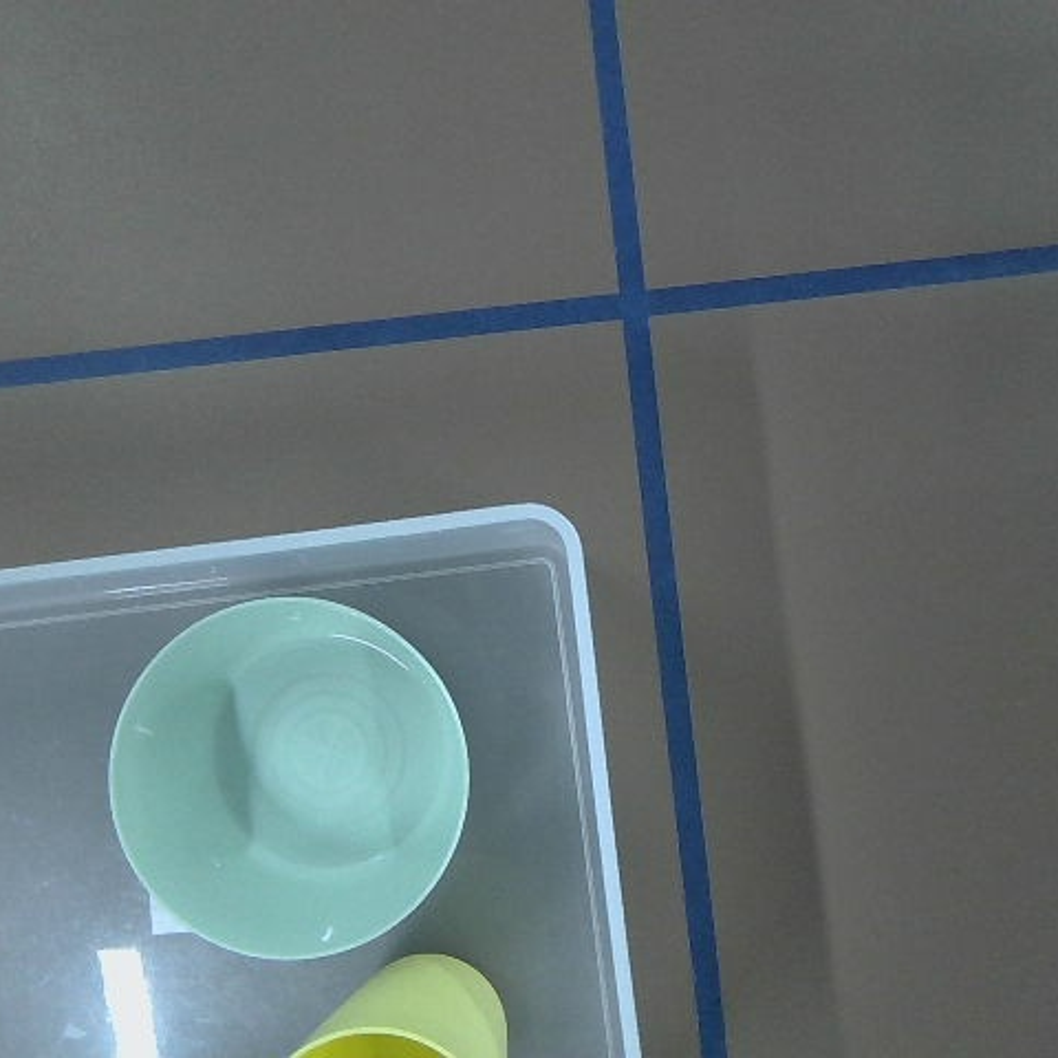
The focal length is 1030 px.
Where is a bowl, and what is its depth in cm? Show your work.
Position in the image: (289, 750)
Opposite edges: (288, 598), (288, 957)
Apparent span = 957 - 598 = 359 px
True span ≈ 12.2 cm
Depth = focal length · true span / apparent span = 1030 · 12.2 / 359 = 35.0 cm
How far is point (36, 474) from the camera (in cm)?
38.5
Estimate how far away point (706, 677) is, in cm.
38.1
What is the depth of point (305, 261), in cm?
38.5
